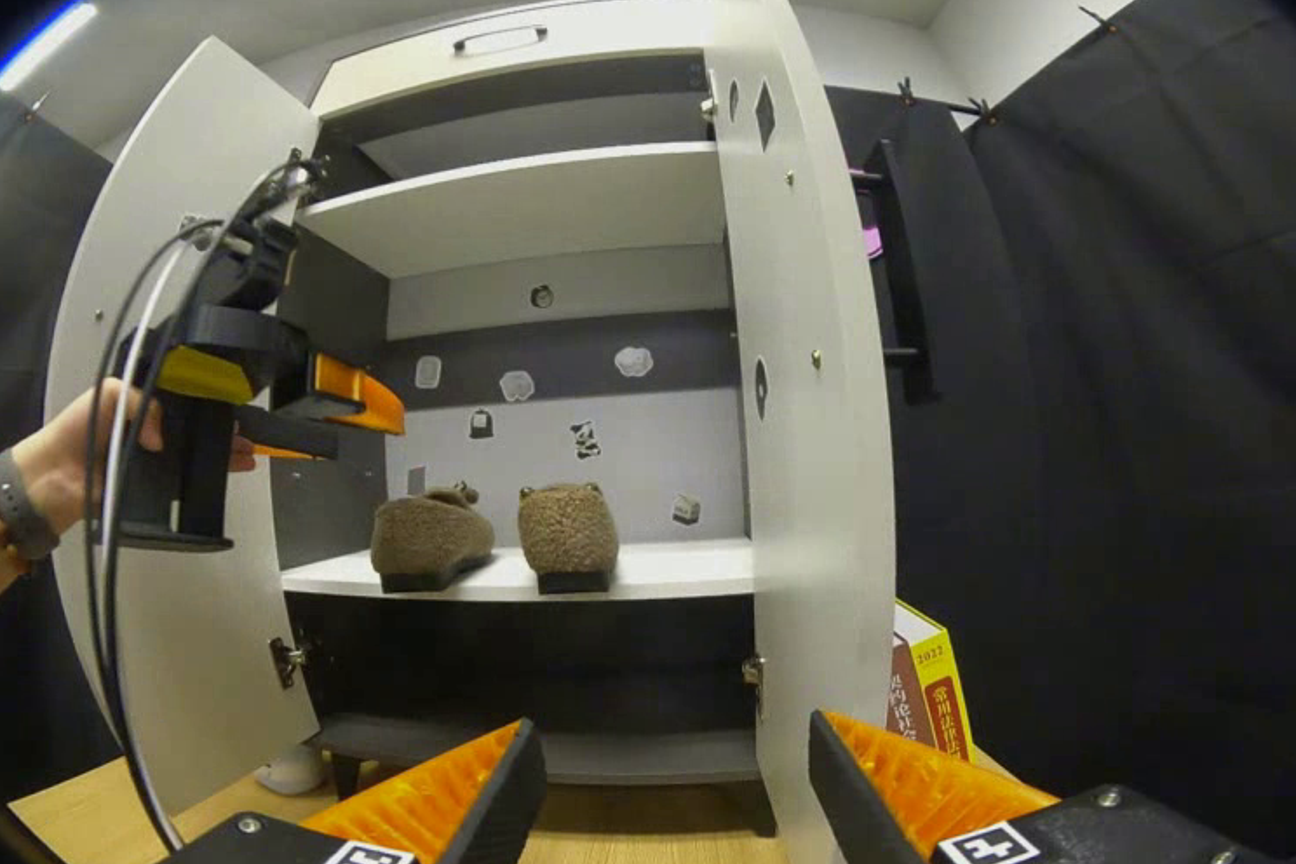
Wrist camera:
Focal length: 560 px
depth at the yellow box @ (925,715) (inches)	17.8
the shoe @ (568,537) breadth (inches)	2.9
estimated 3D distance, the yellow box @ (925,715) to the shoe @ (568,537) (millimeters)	398
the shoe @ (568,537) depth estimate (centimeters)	41.0
